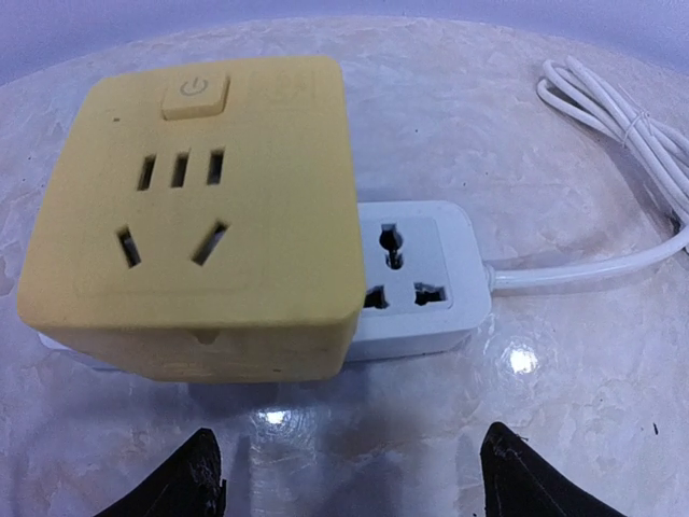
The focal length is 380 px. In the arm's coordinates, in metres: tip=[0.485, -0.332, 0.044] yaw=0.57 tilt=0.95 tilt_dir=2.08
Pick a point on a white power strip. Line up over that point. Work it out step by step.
White power strip: pixel (429, 295)
Going straight down, the gripper lands at: (342, 447)
Offset right in the picture ≈ 0.027 m
Offset up in the picture ≈ 0.047 m
Picture right, in the arm's axes = (cos(yaw), sin(yaw)) = (cos(0.57), sin(0.57)) = (0.842, 0.540)
Picture up, in the arm's axes = (-sin(yaw), cos(yaw)) = (-0.540, 0.842)
Move = offset right · picture right + offset up · picture up = 0.027 · (0.842, 0.540) + 0.047 · (-0.540, 0.842) = (-0.003, 0.054) m
Goal = tip + move = (0.485, -0.332) + (-0.003, 0.054) = (0.482, -0.278) m
Distance to move = √((-0.003)² + 0.054²) = 0.054 m
Lined up already (within 0.02 m)? 0.054 ≥ 0.02, so no
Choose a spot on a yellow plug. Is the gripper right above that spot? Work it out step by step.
Yellow plug: pixel (195, 255)
Going straight down, the gripper lands at: (342, 447)
Offset right in the picture ≈ -0.027 m
Offset up in the picture ≈ 0.026 m
Picture right, in the arm's axes = (cos(yaw), sin(yaw)) = (cos(0.57), sin(0.57)) = (0.842, 0.540)
Picture up, in the arm's axes = (-sin(yaw), cos(yaw)) = (-0.540, 0.842)
Move = offset right · picture right + offset up · picture up = -0.027 · (0.842, 0.540) + 0.026 · (-0.540, 0.842) = (-0.037, 0.007) m
Goal = tip + move = (0.485, -0.332) + (-0.037, 0.007) = (0.448, -0.325) m
Distance to move = √((-0.037)² + 0.007²) = 0.038 m
Lined up (within 0.02 m)? 0.038 ≥ 0.02, so no
